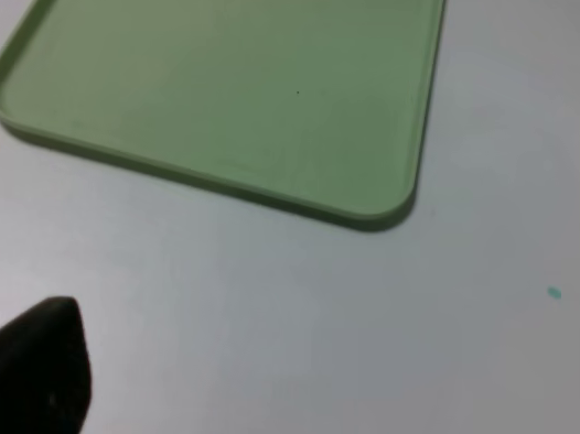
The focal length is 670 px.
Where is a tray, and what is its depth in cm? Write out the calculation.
Pixel: (256, 50)
Edges: (30, 5), (433, 71)
Size in the image = sqrt((433 - 30)^2 + (71 - 5)^2) = 408 px
True size: about 26.2 cm
Distance from the camera = focal length * true size / size in the image = 670 * 26.2 / 408 = 43.0 cm
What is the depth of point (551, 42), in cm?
48.6
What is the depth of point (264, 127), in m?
0.409
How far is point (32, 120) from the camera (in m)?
0.389
